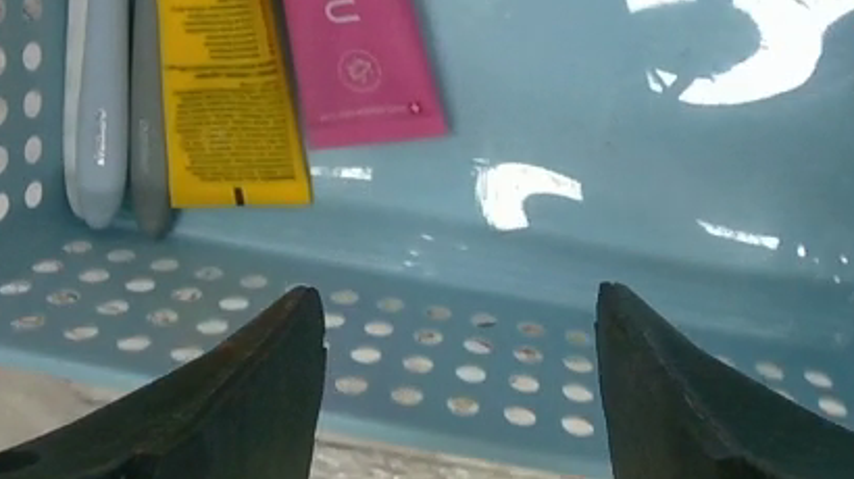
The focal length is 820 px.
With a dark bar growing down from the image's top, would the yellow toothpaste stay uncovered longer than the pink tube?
yes
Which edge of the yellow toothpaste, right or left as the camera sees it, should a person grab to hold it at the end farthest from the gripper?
left
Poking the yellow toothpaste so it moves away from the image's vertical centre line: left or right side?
right
